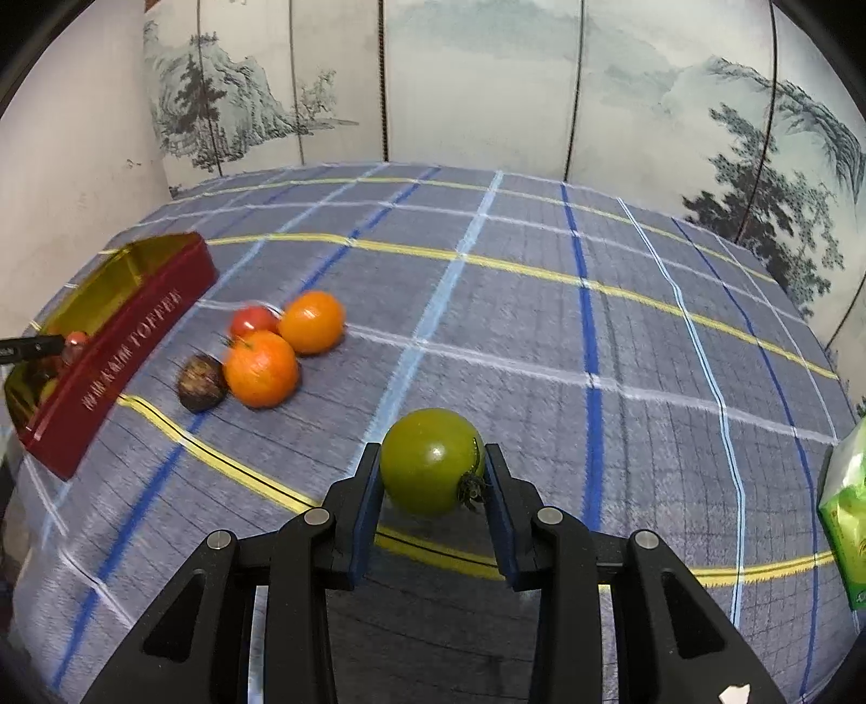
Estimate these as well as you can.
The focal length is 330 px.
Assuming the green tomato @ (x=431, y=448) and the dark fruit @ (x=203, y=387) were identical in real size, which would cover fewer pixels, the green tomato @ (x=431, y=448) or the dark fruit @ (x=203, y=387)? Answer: the dark fruit
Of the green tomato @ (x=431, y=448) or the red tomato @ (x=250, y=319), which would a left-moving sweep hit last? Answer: the red tomato
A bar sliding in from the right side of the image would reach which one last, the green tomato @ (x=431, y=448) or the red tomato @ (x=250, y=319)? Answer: the red tomato
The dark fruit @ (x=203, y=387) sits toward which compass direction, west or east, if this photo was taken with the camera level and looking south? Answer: east
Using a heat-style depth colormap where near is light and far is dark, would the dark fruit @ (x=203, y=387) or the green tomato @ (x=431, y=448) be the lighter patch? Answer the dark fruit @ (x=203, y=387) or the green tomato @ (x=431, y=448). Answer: the green tomato
